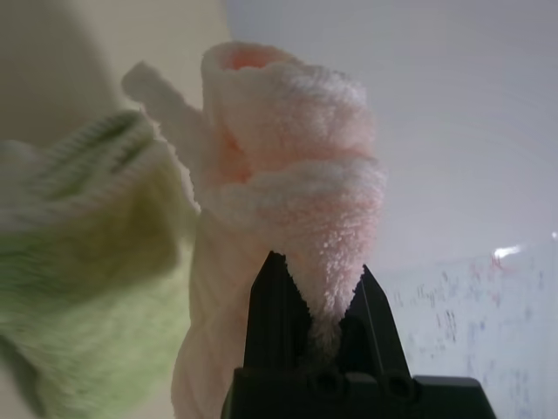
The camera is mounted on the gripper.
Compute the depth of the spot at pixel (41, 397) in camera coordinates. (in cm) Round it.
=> 16 centimetres
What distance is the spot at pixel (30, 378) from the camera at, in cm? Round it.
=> 15 centimetres
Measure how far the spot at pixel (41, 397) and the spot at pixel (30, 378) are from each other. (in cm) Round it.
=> 1 centimetre
